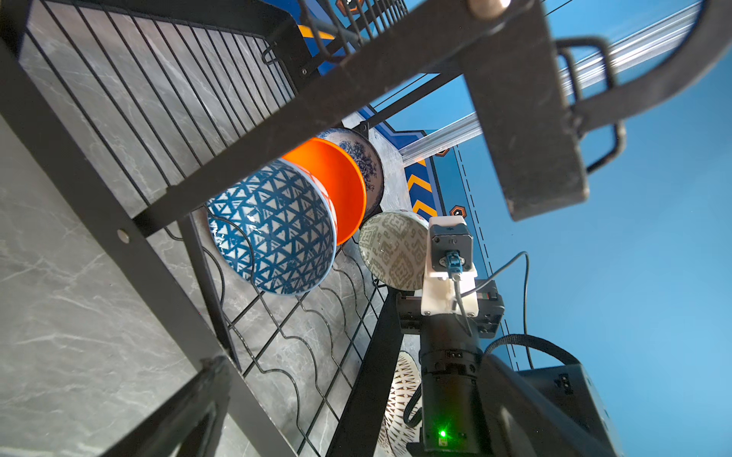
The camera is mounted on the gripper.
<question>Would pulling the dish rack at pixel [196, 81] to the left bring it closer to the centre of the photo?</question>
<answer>no</answer>
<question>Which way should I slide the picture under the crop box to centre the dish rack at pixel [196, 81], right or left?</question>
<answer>right</answer>
